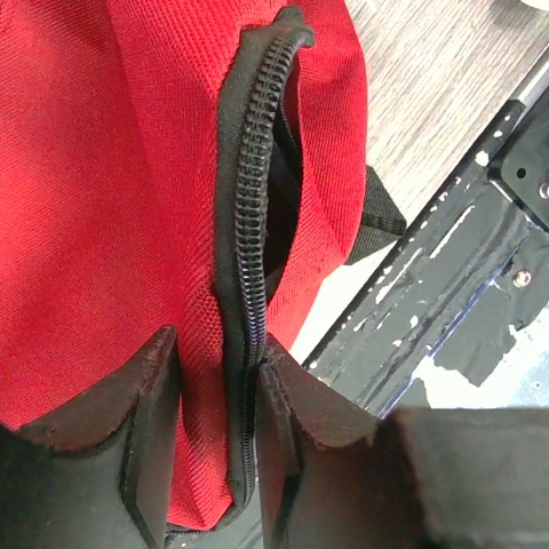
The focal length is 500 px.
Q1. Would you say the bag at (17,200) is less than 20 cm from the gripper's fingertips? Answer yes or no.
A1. Yes

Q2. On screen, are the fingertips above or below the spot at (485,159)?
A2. Below

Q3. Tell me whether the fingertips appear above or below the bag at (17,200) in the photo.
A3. Below

